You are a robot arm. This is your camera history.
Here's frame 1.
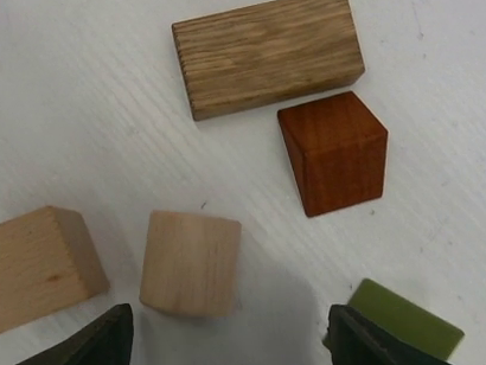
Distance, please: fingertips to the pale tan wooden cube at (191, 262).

2.0 centimeters

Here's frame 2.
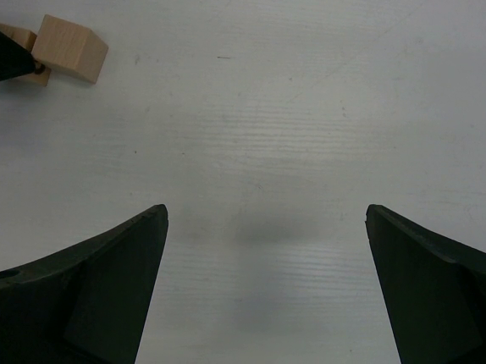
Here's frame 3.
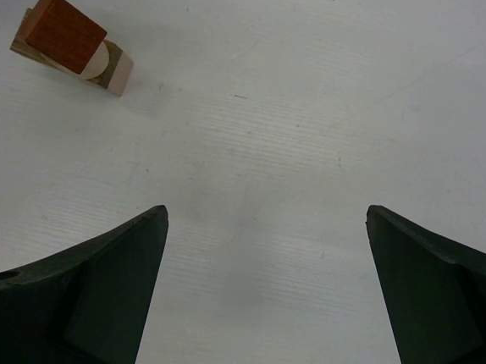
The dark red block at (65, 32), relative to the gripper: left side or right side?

left

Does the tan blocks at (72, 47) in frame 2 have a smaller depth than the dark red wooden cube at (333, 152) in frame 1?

no

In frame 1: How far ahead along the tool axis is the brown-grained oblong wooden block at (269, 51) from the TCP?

5.4 centimeters

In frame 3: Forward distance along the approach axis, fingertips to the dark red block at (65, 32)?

7.9 centimeters

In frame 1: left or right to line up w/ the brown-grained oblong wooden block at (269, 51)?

right

